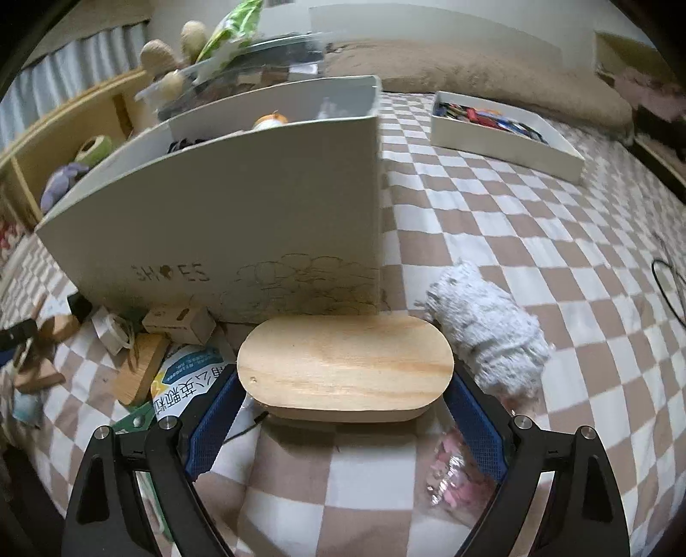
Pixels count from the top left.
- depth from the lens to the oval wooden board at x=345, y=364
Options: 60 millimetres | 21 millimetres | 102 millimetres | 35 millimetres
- 102 millimetres
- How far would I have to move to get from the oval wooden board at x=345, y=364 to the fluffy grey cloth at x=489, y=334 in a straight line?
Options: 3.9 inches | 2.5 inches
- 2.5 inches
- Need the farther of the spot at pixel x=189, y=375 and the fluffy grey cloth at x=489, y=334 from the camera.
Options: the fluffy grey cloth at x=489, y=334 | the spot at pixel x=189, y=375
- the spot at pixel x=189, y=375
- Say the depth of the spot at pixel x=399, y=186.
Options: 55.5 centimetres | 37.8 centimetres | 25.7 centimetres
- 25.7 centimetres
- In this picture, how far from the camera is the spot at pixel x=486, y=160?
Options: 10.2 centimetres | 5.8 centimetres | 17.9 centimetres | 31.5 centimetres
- 31.5 centimetres
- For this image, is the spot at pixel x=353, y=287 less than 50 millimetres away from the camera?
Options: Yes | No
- No
